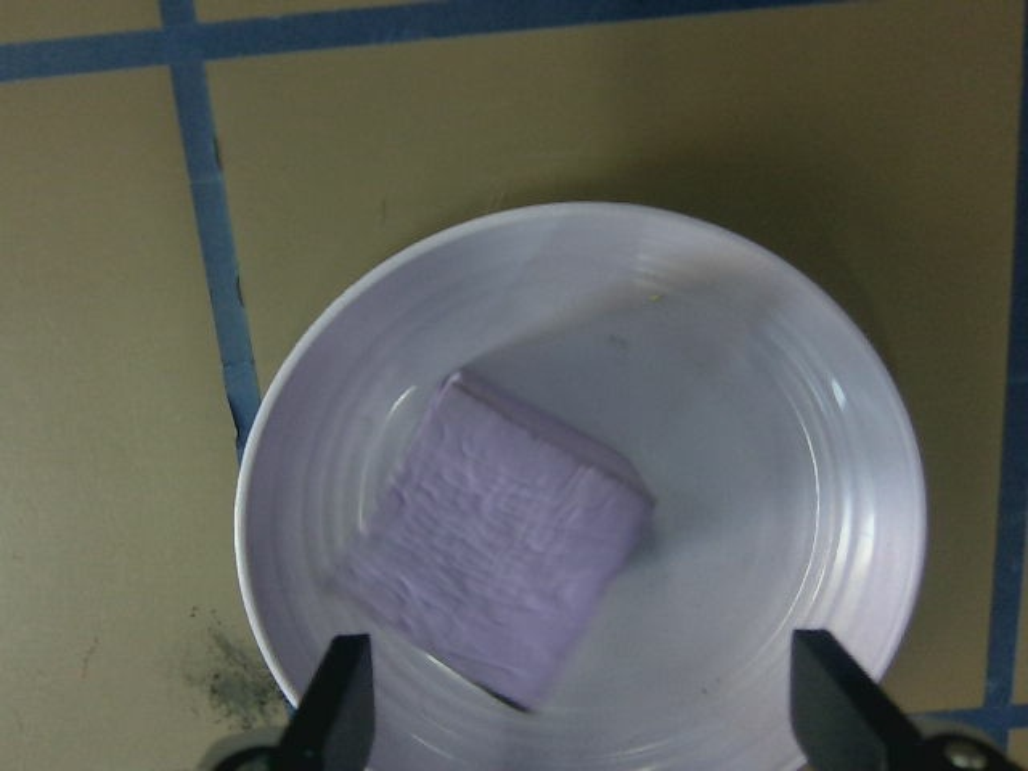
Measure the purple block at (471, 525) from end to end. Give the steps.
Actual size: about 7.9 cm
Endpoints: (392, 480), (599, 598)
Size in pixels = sqrt((599 - 392)^2 + (598 - 480)^2) = 238 px
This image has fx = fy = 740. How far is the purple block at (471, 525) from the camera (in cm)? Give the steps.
Distance from the camera = focal length * actual size / size in pixels = 740 * 7.9 / 238 = 24.6 cm
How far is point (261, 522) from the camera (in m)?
0.22
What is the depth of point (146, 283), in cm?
22.4
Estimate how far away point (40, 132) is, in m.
0.21
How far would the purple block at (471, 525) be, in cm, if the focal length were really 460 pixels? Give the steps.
Distance from the camera = focal length * actual size / size in pixels = 460 * 7.9 / 238 = 15.3 cm
